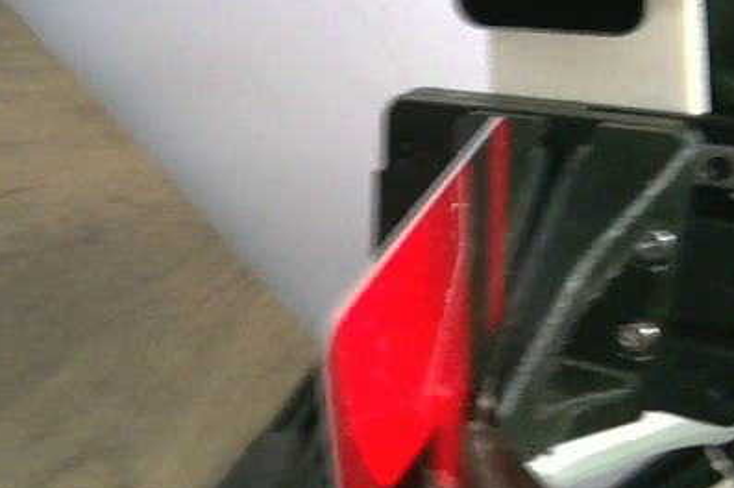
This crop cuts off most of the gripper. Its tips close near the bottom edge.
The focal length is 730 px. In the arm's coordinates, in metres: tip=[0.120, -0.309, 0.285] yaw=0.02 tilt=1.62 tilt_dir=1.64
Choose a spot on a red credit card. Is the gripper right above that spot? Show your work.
Red credit card: at (409, 324)
Spot straight below the gripper: (381, 473)
Gap right in the picture ≈ -0.017 m, after correcting for the viewing angle (in raw pixels, the point is right of the landing spot)
Gap up in the picture ≈ -0.008 m, after correcting for the viewing angle (in raw pixels, the point is above the landing spot)
Picture right, in the arm's axes = (cos(yaw), sin(yaw)) = (cos(0.02), sin(0.02)) = (1.000, 0.020)
Picture up, in the arm's axes = (-sin(yaw), cos(yaw)) = (-0.020, 1.000)
Move = gap right × picture right + gap up × picture up = -0.017 × (1.000, 0.020) + (-0.008) × (-0.020, 1.000) = (-0.017, -0.008) m
Goal = tip + move = (0.120, -0.309) + (-0.017, -0.008) = (0.103, -0.317) m
Distance to move = √((-0.017)² + (-0.008)²) = 0.019 m
Lined up (within 0.02 m)? 0.019 < 0.02, so yes
